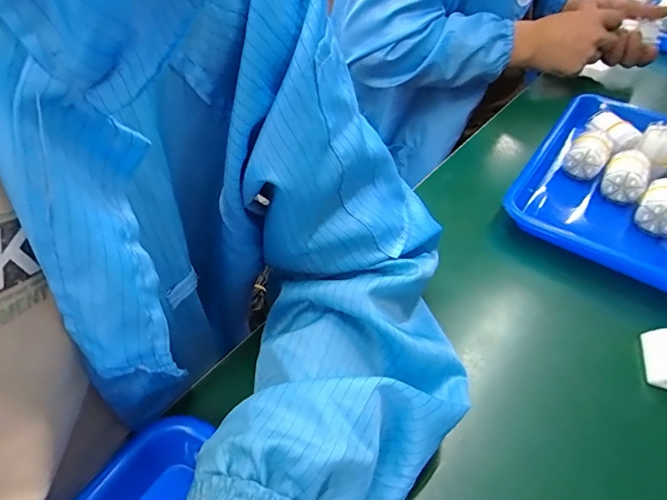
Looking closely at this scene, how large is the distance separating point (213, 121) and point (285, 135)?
4.1 centimetres

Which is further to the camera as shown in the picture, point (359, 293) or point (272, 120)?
point (359, 293)

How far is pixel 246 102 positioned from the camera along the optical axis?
203mm

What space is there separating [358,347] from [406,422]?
5.3 centimetres

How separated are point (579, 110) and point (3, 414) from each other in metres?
0.72

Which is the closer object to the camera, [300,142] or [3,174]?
[3,174]

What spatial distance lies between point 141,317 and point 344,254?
12.9 centimetres

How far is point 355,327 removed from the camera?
0.28 metres

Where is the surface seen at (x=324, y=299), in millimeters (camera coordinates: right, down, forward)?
(-5, 29, 269)

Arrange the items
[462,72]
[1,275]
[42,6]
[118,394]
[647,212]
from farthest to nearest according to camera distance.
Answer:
[462,72]
[647,212]
[118,394]
[1,275]
[42,6]

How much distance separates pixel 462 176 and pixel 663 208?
1.392 ft

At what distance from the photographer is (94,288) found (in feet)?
0.54

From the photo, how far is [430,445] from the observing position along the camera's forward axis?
0.784 ft

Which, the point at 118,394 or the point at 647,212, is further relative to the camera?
the point at 647,212

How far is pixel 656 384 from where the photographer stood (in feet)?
1.13

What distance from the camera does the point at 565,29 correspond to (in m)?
0.69

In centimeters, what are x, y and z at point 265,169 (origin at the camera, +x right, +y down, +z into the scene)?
(-3.2, -3.8, 21.4)

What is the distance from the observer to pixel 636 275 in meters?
0.42

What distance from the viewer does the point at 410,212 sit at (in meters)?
0.33

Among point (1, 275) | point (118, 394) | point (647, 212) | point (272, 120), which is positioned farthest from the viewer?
point (647, 212)

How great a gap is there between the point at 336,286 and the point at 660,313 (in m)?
0.30

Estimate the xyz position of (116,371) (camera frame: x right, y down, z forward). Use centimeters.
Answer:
(-10.0, 5.6, 20.7)

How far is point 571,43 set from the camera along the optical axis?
0.68 metres
